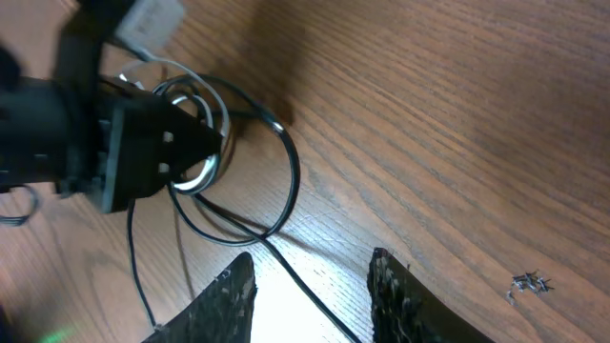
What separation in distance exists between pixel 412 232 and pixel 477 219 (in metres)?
0.042

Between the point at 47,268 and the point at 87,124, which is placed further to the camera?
the point at 47,268

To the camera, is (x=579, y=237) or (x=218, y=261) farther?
(x=218, y=261)

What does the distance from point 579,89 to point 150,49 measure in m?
0.256

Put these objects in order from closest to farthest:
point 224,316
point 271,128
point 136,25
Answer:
point 224,316 → point 136,25 → point 271,128

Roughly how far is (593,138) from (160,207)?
34.0 centimetres

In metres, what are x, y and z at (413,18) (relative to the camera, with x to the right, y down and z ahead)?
(0.081, -0.110, 0.224)

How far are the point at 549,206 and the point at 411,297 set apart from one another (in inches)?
6.97

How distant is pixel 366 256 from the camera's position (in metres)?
0.227

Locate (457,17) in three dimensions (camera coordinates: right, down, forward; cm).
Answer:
(10.8, -10.6, 21.3)

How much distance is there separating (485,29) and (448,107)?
5.7cm

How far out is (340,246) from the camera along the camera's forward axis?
0.235 meters

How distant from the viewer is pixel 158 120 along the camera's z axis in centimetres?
17.7

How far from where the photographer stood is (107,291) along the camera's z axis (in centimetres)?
32.7

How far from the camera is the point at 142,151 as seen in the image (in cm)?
17.1

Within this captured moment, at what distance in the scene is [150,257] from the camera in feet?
1.006

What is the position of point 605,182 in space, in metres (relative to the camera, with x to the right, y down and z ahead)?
(0.176, 0.007, 0.178)

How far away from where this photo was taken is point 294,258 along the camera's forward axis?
0.813ft

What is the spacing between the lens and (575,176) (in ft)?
0.601

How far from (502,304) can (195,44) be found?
12.89 inches

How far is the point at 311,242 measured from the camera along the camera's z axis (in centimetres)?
24.3

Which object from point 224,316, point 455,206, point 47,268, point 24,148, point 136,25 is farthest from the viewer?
point 47,268

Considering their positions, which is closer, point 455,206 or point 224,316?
point 224,316
